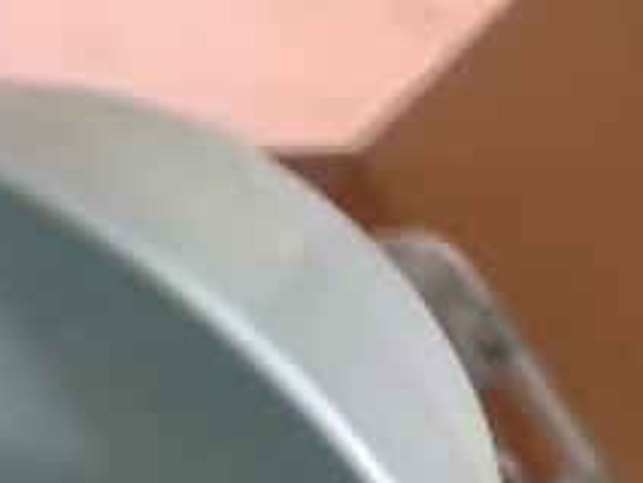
The estimated depth of point 517,250 from the camera is 608 millimeters.
Measured in 3D, the distance from point 368,132 to point 495,341 is 225 millimeters.
The image puts point 107,65 at a depth of 437 millimeters.
Point 605,180 is at a depth of 566 millimeters.
The distance of point 535,183 from point 517,250 is about 44 millimeters.
